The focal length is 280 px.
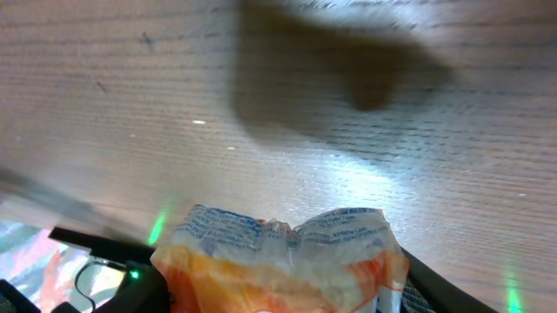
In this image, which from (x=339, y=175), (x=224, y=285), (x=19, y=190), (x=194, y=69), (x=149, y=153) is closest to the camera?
(x=224, y=285)

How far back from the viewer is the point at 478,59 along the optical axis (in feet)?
0.208

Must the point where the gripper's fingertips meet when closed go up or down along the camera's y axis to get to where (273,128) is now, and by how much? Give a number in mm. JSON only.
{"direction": "up", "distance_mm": 45}

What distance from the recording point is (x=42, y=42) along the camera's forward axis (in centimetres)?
9.4

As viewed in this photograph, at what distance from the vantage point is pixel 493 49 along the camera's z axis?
0.199 feet

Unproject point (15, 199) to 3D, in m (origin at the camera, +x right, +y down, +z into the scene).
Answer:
(-0.347, 0.059, 0.372)

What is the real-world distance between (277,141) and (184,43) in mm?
47

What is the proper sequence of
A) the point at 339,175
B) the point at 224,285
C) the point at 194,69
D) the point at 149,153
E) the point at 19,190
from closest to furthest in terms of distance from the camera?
the point at 224,285 → the point at 194,69 → the point at 339,175 → the point at 149,153 → the point at 19,190

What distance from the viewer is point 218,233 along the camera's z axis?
0.245 feet

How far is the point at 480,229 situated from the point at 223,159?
0.122 meters

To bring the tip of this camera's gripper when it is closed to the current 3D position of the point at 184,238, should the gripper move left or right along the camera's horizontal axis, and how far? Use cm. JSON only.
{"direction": "left", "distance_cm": 2.3}

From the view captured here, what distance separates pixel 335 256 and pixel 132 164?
14.0cm

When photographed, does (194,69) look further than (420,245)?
No

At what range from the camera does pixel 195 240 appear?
0.072 m

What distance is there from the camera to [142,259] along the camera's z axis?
1.454 feet

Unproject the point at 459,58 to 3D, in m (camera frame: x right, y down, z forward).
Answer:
(0.042, -0.022, 0.064)

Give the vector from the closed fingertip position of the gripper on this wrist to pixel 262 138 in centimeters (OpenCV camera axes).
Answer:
(-0.5, -4.1, 1.5)

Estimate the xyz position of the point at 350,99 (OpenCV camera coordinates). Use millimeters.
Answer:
(22, -16, 82)

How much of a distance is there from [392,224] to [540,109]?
90 millimetres

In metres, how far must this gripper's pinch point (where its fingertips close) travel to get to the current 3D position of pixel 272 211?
0.077

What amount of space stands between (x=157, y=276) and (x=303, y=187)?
79 mm

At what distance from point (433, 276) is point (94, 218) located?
1.266 ft

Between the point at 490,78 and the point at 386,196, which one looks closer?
the point at 490,78

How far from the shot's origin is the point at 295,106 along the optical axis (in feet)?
0.296

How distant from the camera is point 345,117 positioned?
89mm

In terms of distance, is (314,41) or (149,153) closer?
(314,41)

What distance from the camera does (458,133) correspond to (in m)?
0.083
